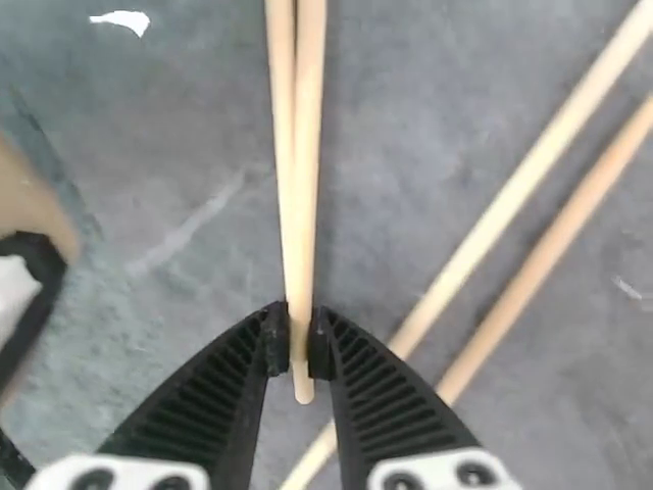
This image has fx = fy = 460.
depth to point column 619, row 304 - 5 in.
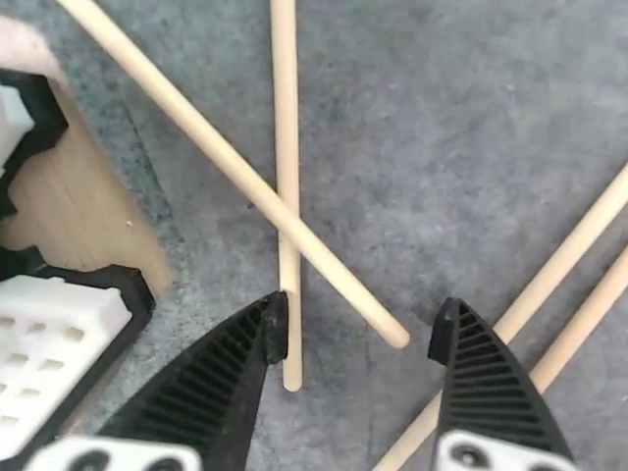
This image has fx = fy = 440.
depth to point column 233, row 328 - 4 in.
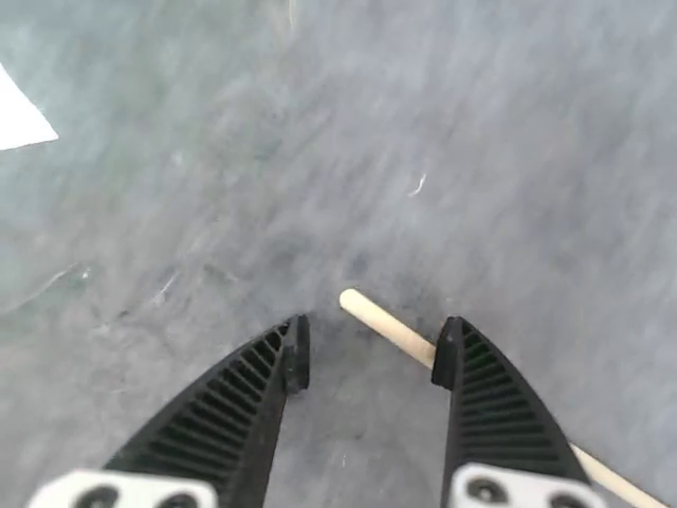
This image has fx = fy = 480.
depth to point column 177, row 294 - 4 in.
